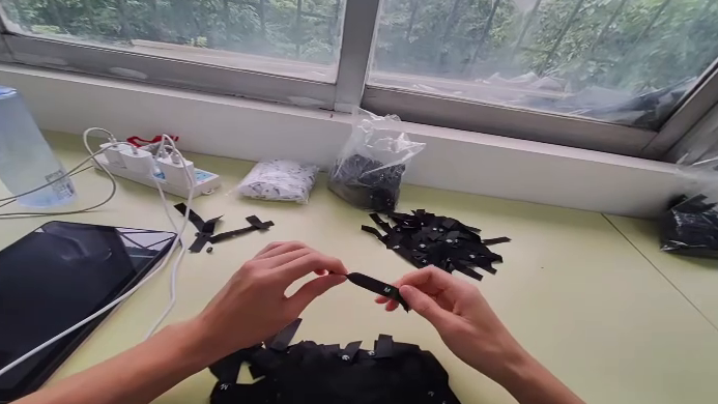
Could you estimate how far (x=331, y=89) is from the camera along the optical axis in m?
0.621

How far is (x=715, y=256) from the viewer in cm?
54.7

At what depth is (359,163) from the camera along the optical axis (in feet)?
1.560

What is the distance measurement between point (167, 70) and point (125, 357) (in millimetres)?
647

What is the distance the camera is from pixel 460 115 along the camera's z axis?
62.2 cm

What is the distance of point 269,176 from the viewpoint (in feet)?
1.839

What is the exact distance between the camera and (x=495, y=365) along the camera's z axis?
26.7 cm

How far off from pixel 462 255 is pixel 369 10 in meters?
0.527

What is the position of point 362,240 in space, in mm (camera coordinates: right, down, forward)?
(6, 76, 496)

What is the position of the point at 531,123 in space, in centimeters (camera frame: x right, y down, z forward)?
(35.6, -21.3, 63.8)

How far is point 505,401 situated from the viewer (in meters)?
0.310

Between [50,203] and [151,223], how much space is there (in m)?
0.153

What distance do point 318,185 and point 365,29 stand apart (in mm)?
360

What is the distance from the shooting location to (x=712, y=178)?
540 mm

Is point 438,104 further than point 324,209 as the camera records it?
Yes

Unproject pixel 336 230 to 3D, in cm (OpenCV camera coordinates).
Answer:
(-3.3, 5.8, 51.1)

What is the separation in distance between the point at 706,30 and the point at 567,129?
1.448 meters

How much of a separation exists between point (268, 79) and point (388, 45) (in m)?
5.976

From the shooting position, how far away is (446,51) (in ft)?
14.400

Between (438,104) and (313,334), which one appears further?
(438,104)
